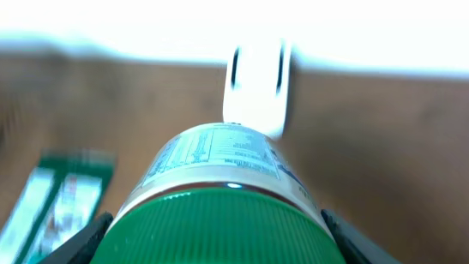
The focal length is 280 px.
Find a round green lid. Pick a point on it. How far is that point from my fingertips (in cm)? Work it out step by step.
Where the fingertips would meet: at (211, 237), depth ≈ 9.5 cm
Round green lid: at (217, 238), depth ≈ 6.0 cm
Forward = object depth - fingertip depth = 6.0 - 9.5 = -3.5 cm
Right of the fingertips ≈ 0.1 cm
Down from the fingertips ≈ -1.3 cm
Straight-line distance = sqrt(forward^2 + right^2 + down^2) = sqrt((-3.5)^2 + 0.1^2 + (-1.3)^2) = 3.7 cm
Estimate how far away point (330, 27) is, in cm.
42.0
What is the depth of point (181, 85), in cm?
51.8
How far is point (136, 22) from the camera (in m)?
0.508
